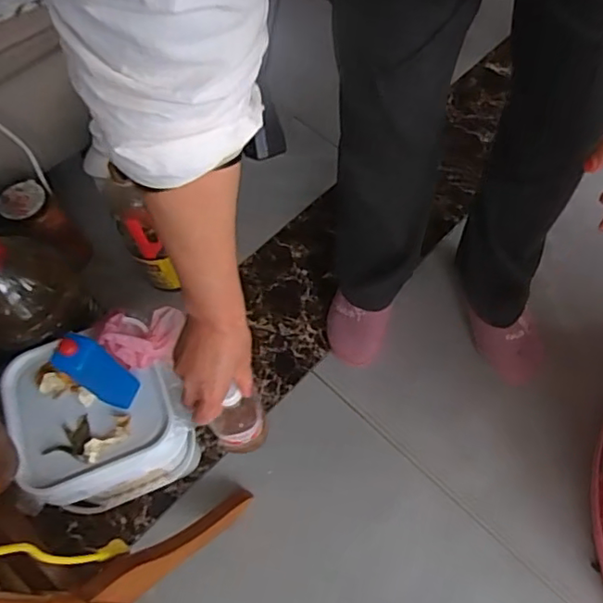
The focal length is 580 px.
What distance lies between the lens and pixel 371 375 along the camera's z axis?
3.095 feet

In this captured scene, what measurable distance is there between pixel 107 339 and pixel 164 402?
11.1 cm

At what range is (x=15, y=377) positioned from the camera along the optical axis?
789mm

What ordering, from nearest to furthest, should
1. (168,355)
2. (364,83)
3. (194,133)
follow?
(194,133), (364,83), (168,355)

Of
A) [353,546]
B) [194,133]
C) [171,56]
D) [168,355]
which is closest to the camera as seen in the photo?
[171,56]

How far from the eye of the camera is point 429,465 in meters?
0.879

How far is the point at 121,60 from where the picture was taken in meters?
0.318

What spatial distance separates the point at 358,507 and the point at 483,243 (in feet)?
1.455

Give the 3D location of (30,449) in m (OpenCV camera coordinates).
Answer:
(-0.335, 0.184, 0.750)

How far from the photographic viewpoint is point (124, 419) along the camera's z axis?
2.476 ft

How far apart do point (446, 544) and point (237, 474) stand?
1.097 ft

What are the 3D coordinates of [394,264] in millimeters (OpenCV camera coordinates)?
(145, -58, 882)

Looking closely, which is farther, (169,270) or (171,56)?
(169,270)

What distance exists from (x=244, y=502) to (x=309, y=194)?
0.571 metres

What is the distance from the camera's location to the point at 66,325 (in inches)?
32.37

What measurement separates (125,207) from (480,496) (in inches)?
26.92

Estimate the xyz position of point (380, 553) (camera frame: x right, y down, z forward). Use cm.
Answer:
(12.0, 37.7, 86.3)

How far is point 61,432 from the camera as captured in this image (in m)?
0.757

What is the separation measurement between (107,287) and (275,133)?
29.03 inches

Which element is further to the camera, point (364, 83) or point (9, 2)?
point (9, 2)

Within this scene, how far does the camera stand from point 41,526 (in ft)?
2.826

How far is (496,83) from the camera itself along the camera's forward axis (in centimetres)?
117.5

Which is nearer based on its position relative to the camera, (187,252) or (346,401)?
(187,252)
